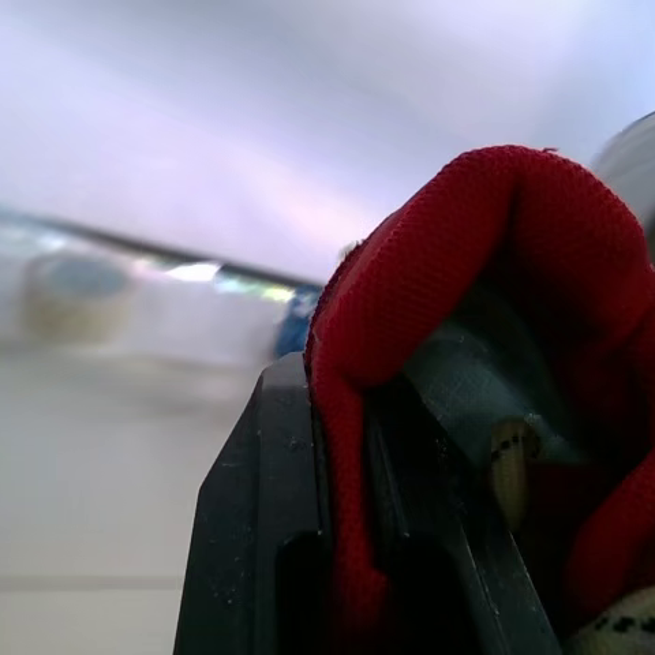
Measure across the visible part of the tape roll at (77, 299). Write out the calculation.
True size ≈ 8.7 cm
Opposite edges: (25, 296), (129, 302)
Size in pixels = √((129 - 25)² + (302 - 296)²) = 104 px
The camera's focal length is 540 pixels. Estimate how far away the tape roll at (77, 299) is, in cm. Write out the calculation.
Distance from the camera = focal length · true size / size in pixels = 540 · 8.7 / 104 = 45.2 cm
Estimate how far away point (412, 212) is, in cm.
6.4
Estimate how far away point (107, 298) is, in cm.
47.3
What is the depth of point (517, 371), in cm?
7.5
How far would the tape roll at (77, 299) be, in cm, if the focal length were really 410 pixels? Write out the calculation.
Distance from the camera = focal length · true size / size in pixels = 410 · 8.7 / 104 = 34.3 cm
